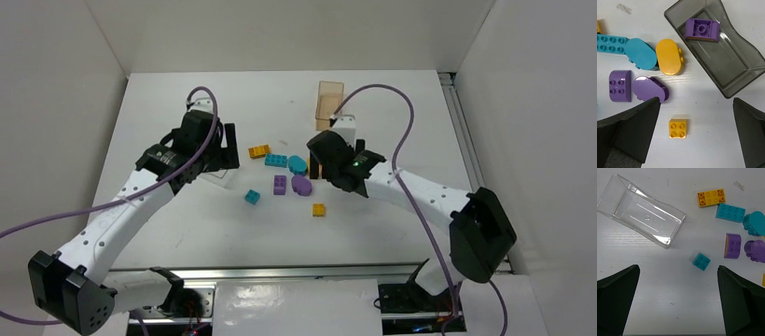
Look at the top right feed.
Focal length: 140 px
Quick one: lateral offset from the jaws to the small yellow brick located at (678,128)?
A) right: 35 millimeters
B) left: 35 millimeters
B
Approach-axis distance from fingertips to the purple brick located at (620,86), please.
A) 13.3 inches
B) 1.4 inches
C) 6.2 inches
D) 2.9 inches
D
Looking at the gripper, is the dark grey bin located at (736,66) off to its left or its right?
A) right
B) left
A
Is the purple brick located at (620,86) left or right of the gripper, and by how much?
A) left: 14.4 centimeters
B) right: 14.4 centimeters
A
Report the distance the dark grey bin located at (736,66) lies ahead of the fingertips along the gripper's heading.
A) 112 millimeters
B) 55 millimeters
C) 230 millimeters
A
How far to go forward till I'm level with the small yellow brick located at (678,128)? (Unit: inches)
0.6 inches.
